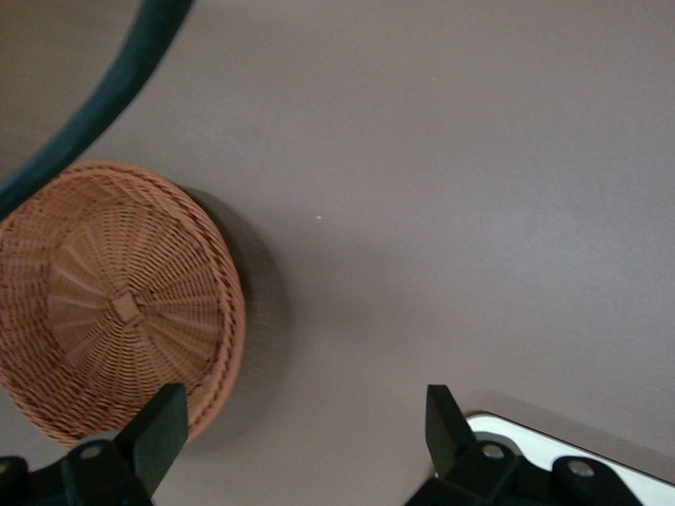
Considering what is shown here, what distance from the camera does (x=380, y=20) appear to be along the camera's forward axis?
37.8cm

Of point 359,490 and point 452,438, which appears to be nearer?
point 452,438

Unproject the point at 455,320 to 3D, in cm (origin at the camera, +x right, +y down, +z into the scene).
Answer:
(10.8, 5.9, 38.4)

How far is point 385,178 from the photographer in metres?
0.387

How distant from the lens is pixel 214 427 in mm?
439

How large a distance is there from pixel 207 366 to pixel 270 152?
22.6cm

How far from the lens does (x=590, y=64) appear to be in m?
0.349

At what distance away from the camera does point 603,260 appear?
1.172 feet

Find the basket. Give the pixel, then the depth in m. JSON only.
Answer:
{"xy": [116, 306], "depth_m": 0.434}

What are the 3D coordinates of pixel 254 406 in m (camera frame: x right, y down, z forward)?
(-0.090, 0.155, 0.428)

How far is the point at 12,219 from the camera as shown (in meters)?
0.405

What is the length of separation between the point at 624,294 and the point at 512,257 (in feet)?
0.327

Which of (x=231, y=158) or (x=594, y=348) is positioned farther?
(x=231, y=158)

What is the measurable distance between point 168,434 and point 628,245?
38.3 cm

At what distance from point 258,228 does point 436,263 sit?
17.8cm

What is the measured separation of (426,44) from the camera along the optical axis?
0.372 metres

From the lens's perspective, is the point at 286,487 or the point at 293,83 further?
the point at 286,487

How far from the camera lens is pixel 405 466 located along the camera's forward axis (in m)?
0.403

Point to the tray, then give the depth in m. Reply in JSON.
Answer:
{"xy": [538, 447], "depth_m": 0.372}
